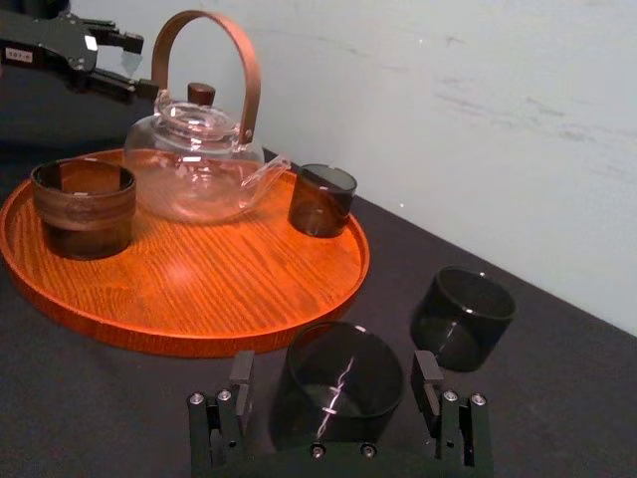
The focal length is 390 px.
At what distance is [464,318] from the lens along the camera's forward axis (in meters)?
0.29

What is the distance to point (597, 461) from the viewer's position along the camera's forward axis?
0.27m

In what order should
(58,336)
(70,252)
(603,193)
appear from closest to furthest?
(58,336) < (70,252) < (603,193)

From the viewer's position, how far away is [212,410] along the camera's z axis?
150mm

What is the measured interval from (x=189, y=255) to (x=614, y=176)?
0.43m

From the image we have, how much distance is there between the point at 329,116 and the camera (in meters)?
0.57

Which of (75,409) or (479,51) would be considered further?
(479,51)

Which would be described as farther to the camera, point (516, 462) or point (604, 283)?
point (604, 283)

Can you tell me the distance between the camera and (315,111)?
1.913 ft

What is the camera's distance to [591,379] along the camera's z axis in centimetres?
34.0

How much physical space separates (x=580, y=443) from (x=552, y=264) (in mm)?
231

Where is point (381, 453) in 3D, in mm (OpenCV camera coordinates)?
(19, 65, 122)

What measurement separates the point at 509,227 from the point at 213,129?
35.5cm

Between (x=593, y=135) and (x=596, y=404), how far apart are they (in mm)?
262

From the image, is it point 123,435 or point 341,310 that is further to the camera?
point 341,310

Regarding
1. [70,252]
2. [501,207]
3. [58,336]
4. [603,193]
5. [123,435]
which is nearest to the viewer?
[123,435]

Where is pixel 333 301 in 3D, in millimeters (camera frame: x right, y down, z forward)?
(11, 49, 341)

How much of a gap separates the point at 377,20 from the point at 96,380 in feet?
1.62

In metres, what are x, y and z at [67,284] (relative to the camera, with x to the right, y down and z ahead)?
(-0.182, 0.028, 0.279)

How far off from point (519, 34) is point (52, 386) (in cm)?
50.9

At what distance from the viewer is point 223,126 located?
0.37 m

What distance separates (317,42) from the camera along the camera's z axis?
1.805 ft

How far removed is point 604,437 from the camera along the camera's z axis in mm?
287
